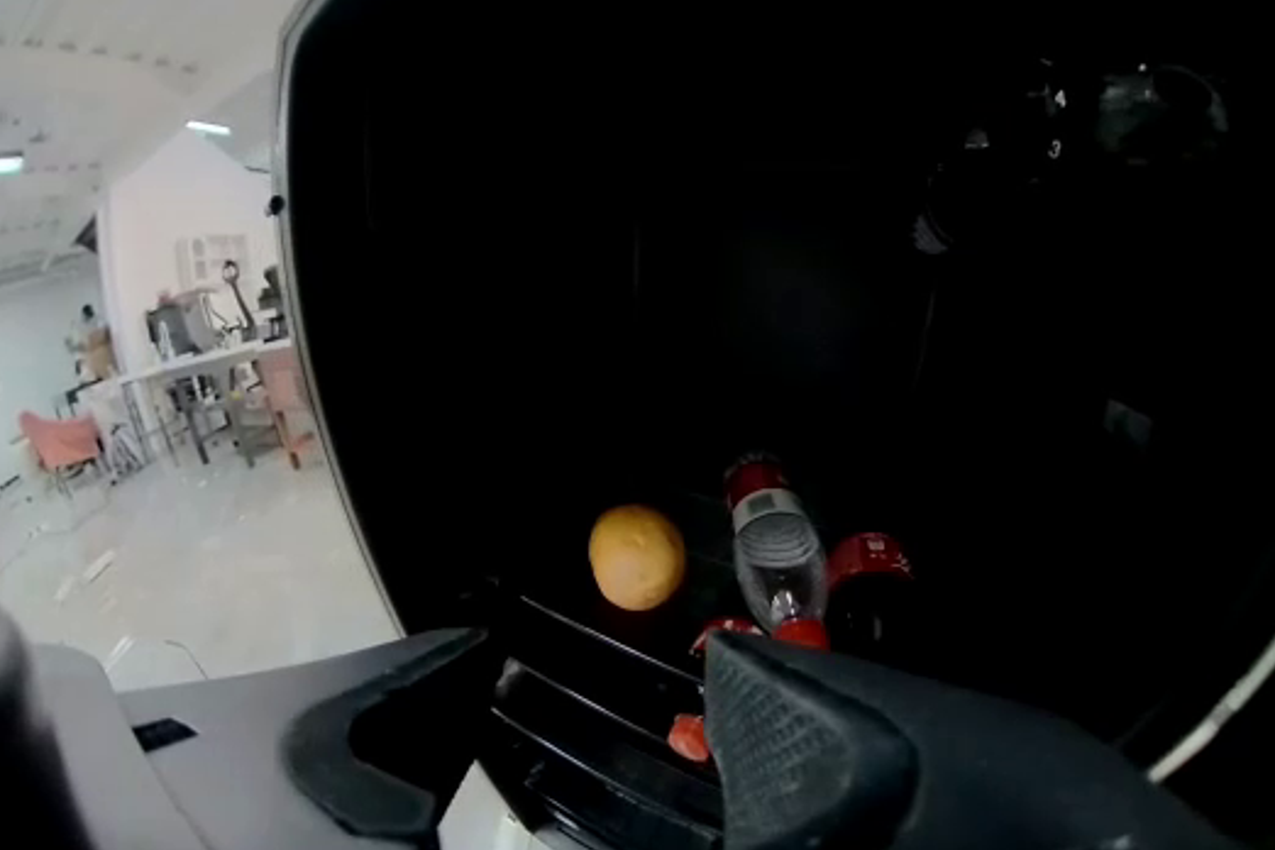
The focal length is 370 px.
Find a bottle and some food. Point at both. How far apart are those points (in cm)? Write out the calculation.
Bottle: pixel (777, 555), depth: about 25.4 cm
Food: pixel (638, 550), depth: about 23.7 cm
Difference in the image plane: about 10.9 cm
Depth difference = 25.4 - 23.7 = 1.7 cm
Total distance = sqrt(difference in the image plane^2 + depth difference^2) = sqrt(10.9^2 + 1.7^2) = 11.0 cm
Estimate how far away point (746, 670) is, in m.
0.078
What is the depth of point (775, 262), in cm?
29.9
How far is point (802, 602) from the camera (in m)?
0.214
